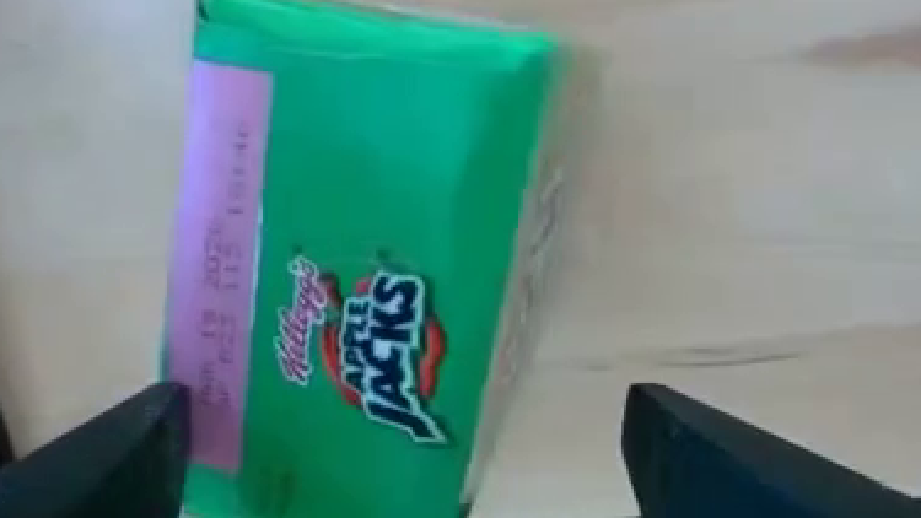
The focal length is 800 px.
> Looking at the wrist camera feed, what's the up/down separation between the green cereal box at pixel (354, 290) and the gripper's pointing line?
Up: 2.1 centimetres.
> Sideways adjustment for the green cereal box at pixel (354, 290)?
Left: 0.9 centimetres.
